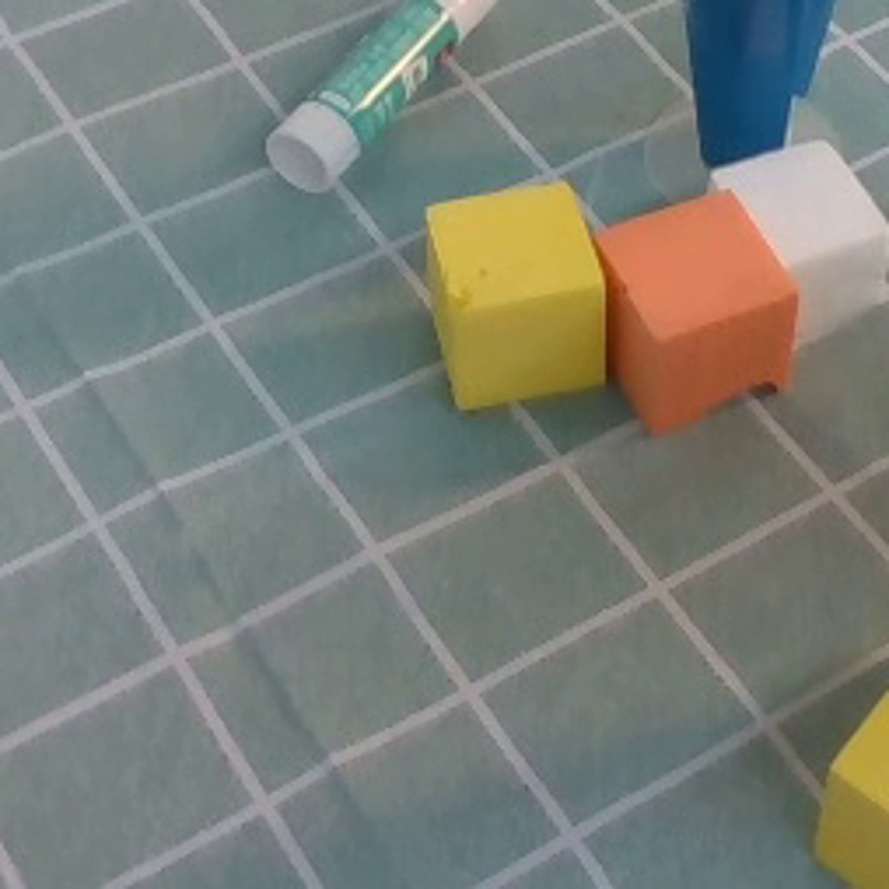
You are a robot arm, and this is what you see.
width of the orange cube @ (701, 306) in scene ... 0.043 m
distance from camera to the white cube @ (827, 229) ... 0.492 m
